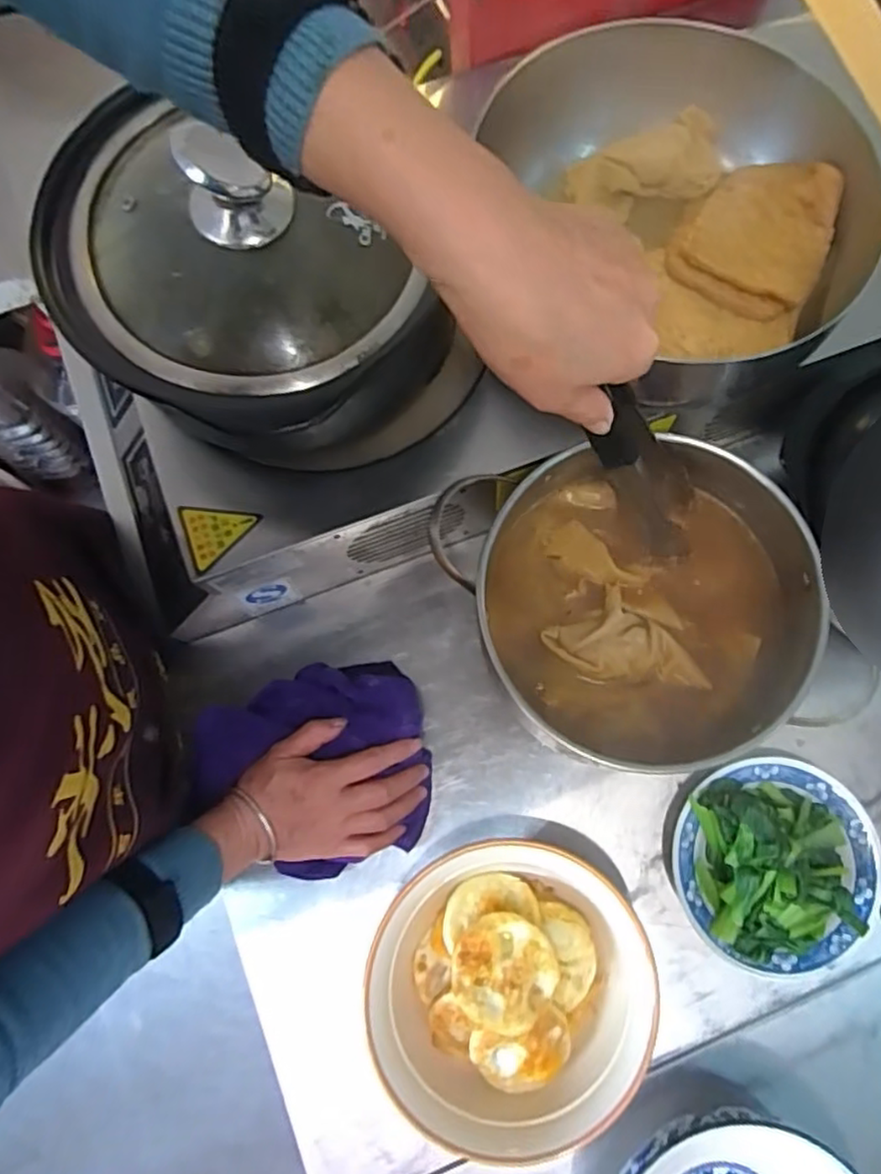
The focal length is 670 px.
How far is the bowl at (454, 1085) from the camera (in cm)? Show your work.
Edges: (510, 840), (510, 1167)
Actual size ≈ 25.4 cm
Apparent size = 1167 − 840 = 327 px
Distance from the camera = focal length × actual size / apparent size = 670 × 25.4 / 327 = 52.0 cm
